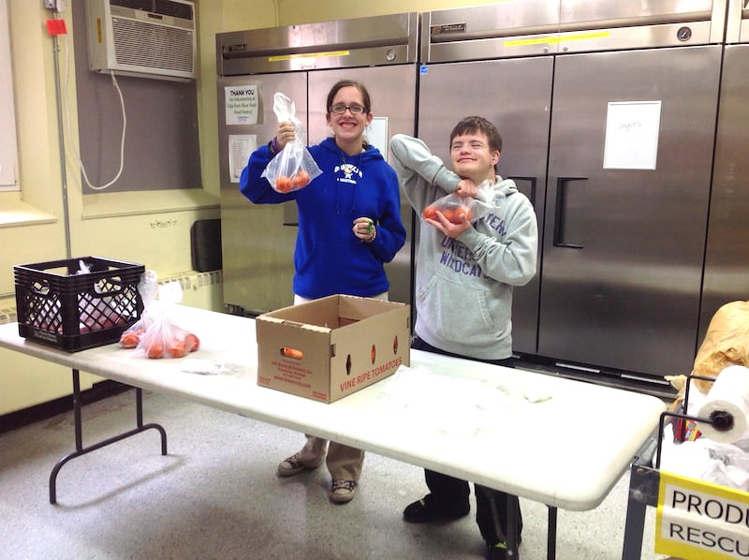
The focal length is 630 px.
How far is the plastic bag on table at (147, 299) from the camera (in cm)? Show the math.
Opposite edges: (154, 271), (127, 349)
True size ≈ 24.6 cm
Apparent size = √((154 - 127)² + (349 - 271)²) = 83 px
Depth = focal length × true size / apparent size = 630 × 24.6 / 83 = 186.7 cm
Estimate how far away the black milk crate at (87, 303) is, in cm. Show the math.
Opposite edges: (15, 303), (143, 303)
True size ≈ 38.0 cm
Apparent size = 143 - 15 = 128 px
Depth = focal length × true size / apparent size = 630 × 38.0 / 128 = 187.0 cm
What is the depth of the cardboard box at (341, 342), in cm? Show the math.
Opposite edges: (257, 349), (409, 349)
True size ≈ 35.3 cm
Apparent size = 409 - 257 = 152 px
Depth = focal length × true size / apparent size = 630 × 35.3 / 152 = 146.3 cm
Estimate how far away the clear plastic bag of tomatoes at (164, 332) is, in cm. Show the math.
Opposite edges: (155, 317), (196, 350)
True size ≈ 15.1 cm
Apparent size = √((196 - 155)² + (350 - 317)²) = 53 px
Depth = focal length × true size / apparent size = 630 × 15.1 / 53 = 179.5 cm
